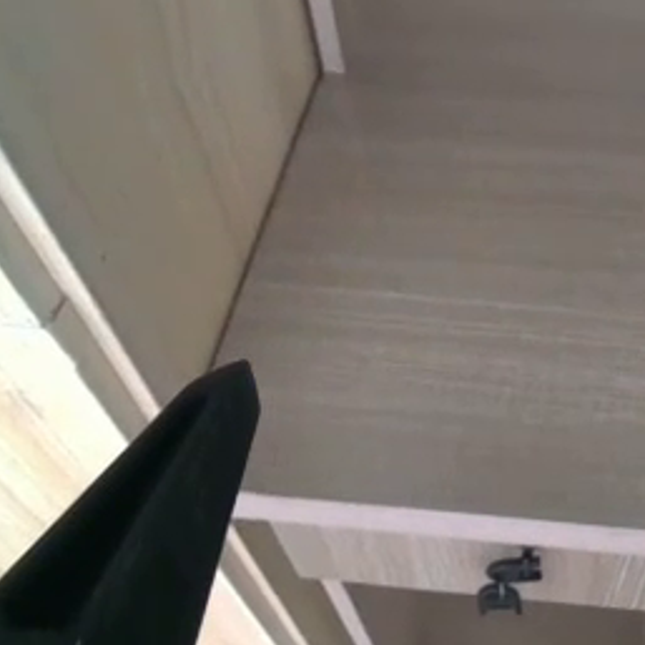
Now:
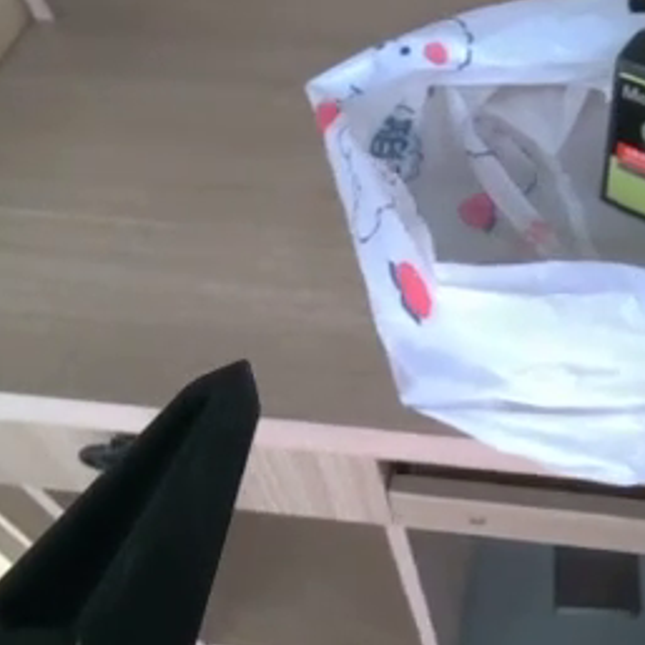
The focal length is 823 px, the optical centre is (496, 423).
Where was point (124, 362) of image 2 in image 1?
[565, 476]
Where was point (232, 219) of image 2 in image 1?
[623, 305]
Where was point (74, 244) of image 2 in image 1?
[459, 334]
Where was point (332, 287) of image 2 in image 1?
out of view
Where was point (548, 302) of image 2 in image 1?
out of view
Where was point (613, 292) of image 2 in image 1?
out of view
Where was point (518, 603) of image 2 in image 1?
out of view
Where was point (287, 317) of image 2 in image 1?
out of view
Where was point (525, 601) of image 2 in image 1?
out of view
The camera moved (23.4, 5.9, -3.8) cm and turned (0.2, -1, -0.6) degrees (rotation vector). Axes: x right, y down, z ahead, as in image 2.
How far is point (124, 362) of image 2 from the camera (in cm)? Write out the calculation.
Same point in image 1: (565, 476)
Lens distortion: small
With the camera's turn undone = (565, 476) rotated by (-0.2, 1, 0.6) degrees = (579, 480)
Shift in x = 579 - 124 = 455 px
Pixels from centre = 579 - 496 = 83 px
Depth = (focal length · move right - pixels from centre · move ahead) / shift = (823 · 23.4 - 83 · (-3.8)) / 455 = (19258.2 - (-315.4)) / 455 = 19573.6 / 455 = 43.0 cm
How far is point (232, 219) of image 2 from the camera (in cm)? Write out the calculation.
Same point in image 1: (623, 305)
Lens distortion: small
With the camera's turn undone = (623, 305) rotated by (-0.2, 1, 0.6) degrees = (639, 309)
Shift in x = 639 - 232 = 407 px
Pixels from centre = 639 - 496 = 143 px
Depth = (focal length · move right - pixels from centre · move ahead) / shift = (823 · 23.4 - 143 · (-3.8)) / 407 = (19258.2 - (-543.4)) / 407 = 19801.6 / 407 = 48.7 cm
